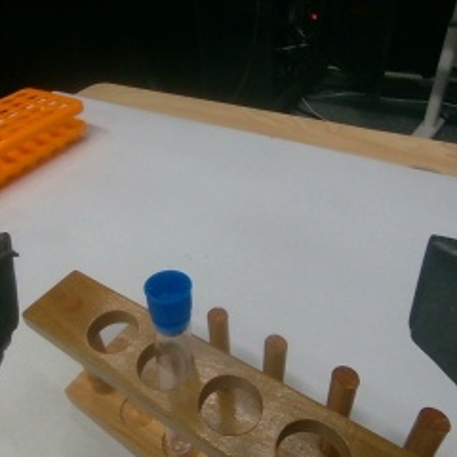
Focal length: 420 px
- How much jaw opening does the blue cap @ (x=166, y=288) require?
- Maybe 15 millimetres.
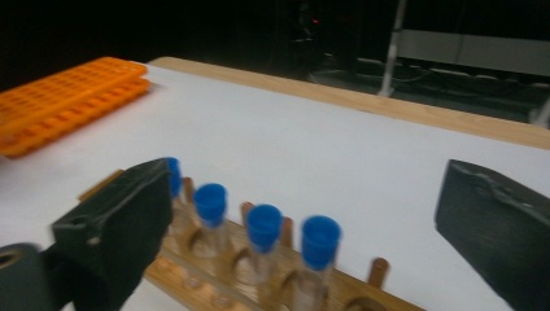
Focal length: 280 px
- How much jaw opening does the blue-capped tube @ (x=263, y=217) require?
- Maybe 12 millimetres.
